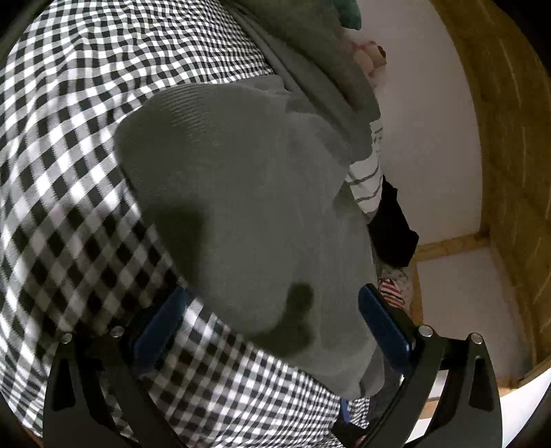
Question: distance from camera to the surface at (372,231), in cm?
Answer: 88.6 centimeters

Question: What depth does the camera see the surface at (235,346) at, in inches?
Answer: 5.2 inches

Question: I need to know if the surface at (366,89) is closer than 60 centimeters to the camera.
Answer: Yes

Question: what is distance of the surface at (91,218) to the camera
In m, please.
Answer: 0.072 meters

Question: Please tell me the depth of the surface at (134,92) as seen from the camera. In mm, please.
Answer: 91 millimeters

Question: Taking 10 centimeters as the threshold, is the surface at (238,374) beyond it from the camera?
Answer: Yes

